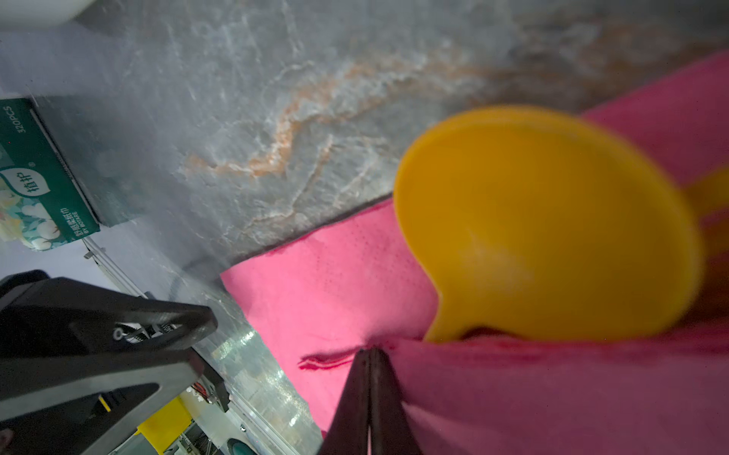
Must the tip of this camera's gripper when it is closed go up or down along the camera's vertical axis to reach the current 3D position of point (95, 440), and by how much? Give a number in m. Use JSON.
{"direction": "down", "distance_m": 0.039}

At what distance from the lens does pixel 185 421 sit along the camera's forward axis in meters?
0.673

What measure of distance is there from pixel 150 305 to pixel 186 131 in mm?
93

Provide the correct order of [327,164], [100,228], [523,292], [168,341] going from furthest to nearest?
[100,228] > [168,341] > [327,164] > [523,292]

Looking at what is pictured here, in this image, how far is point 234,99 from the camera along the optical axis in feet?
0.271

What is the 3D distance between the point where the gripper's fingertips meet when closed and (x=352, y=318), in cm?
1.9

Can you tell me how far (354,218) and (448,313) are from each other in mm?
33

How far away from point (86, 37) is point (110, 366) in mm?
144

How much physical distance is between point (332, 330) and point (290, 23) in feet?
0.307

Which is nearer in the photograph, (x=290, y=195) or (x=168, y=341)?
(x=290, y=195)

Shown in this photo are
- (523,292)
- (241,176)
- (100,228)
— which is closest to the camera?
(523,292)

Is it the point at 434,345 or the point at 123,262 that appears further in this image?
the point at 123,262

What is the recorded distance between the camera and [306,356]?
0.401 feet

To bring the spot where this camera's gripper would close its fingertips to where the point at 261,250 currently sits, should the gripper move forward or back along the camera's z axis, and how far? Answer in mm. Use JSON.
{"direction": "forward", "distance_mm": 20}

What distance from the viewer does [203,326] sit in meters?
0.147

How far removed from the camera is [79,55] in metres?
0.138

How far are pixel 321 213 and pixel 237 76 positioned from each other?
4.6 cm

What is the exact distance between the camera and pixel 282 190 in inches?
3.47

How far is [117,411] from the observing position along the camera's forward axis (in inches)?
4.55

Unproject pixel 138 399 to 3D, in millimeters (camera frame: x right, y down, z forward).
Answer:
(-104, 76, 115)

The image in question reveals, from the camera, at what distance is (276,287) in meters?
0.113

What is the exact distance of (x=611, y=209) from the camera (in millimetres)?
37

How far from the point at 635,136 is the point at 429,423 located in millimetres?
76

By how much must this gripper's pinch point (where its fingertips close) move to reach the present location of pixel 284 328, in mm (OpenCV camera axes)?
(-39, -1, 29)

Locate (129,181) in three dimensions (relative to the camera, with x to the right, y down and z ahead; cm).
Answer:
(-16.8, -2.4, 17.9)

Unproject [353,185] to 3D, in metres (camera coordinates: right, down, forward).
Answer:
(-0.004, -0.009, 0.070)

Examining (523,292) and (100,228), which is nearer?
(523,292)
